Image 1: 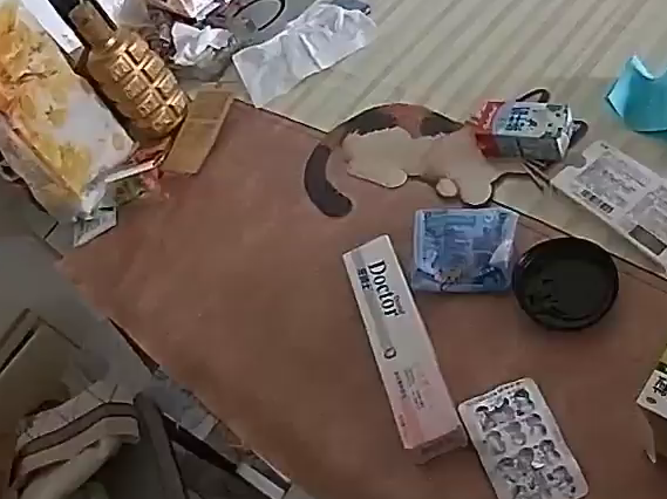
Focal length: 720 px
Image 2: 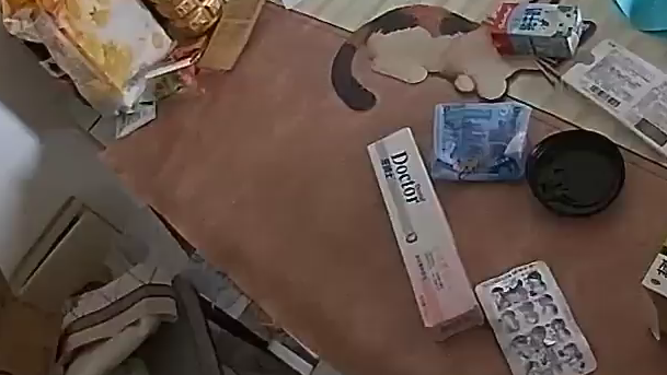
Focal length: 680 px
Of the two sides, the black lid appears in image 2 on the right.
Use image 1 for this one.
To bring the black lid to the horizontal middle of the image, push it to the left.
